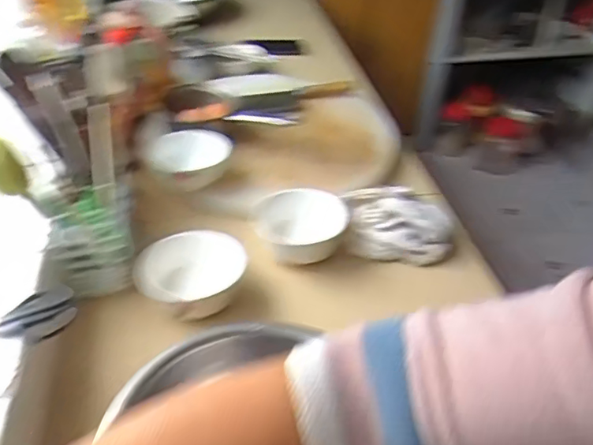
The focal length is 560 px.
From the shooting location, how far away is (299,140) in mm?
945

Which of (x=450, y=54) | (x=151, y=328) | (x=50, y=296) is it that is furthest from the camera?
(x=450, y=54)

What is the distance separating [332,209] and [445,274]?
0.193 m

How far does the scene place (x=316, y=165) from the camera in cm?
96.7

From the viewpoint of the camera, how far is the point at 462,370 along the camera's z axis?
221mm

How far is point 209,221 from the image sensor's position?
2.942 ft

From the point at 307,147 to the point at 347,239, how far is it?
21.5cm

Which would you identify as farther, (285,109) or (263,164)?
(285,109)

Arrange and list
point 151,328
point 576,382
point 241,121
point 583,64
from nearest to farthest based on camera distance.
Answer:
point 576,382 → point 151,328 → point 241,121 → point 583,64

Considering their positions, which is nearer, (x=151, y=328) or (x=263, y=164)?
(x=151, y=328)

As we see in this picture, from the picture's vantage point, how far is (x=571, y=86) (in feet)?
7.805

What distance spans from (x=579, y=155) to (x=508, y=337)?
2.470 metres

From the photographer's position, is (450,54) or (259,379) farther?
(450,54)

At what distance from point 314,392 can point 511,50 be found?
2306mm

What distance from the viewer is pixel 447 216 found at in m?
0.867

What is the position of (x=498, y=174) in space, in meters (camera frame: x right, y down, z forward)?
(0.838, -0.198, 2.314)

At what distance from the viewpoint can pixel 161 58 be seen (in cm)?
118.5

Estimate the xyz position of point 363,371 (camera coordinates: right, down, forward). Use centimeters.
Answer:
(3.0, 6.6, 24.9)

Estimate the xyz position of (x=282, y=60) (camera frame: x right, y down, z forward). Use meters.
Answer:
(-0.033, -0.392, 1.355)

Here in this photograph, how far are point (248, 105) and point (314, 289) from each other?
48.7cm

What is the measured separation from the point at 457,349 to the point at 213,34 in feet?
5.272

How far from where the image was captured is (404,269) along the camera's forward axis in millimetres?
819

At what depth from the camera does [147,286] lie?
2.264 ft
